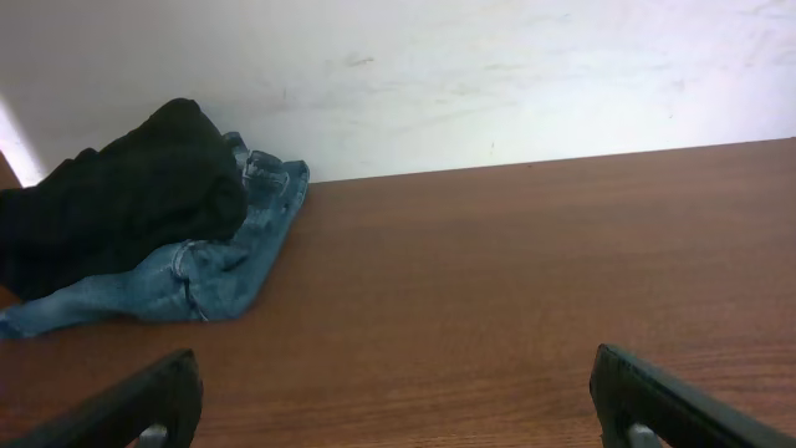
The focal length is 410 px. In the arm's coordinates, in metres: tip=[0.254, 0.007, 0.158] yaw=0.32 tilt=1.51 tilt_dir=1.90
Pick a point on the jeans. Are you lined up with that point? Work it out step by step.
Jeans: pixel (187, 274)
Going straight down, the gripper lands: below the image
Offset right in the image ≈ -0.190 m
Offset up in the image ≈ 0.206 m
Image right, in the arm's axes = (cos(yaw), sin(yaw)) = (cos(0.32), sin(0.32)) = (0.949, 0.315)
Image up, in the arm's axes = (-sin(yaw), cos(yaw)) = (-0.315, 0.949)
Move = offset right * image right + offset up * image up = -0.190 * (0.949, 0.315) + 0.206 * (-0.315, 0.949) = (-0.245, 0.136) m
New position = tip + move = (0.254, 0.007) + (-0.245, 0.136) = (0.009, 0.143) m
Length of the move = sqrt((-0.245)^2 + 0.136^2) = 0.280 m
Lined up (within 0.02 m)? 0.280 >= 0.02, so no
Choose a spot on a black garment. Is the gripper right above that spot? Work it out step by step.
Black garment: pixel (124, 204)
Going straight down, the gripper lands: below the image
Offset right in the image ≈ -0.268 m
Offset up in the image ≈ 0.271 m
Image right, in the arm's axes = (cos(yaw), sin(yaw)) = (cos(0.32), sin(0.32)) = (0.949, 0.315)
Image up, in the arm's axes = (-sin(yaw), cos(yaw)) = (-0.315, 0.949)
Move = offset right * image right + offset up * image up = -0.268 * (0.949, 0.315) + 0.271 * (-0.315, 0.949) = (-0.340, 0.173) m
New position = tip + move = (0.254, 0.007) + (-0.340, 0.173) = (-0.086, 0.180) m
Length of the move = sqrt((-0.340)^2 + 0.173^2) = 0.381 m
Lined up (within 0.02 m)? 0.381 >= 0.02, so no
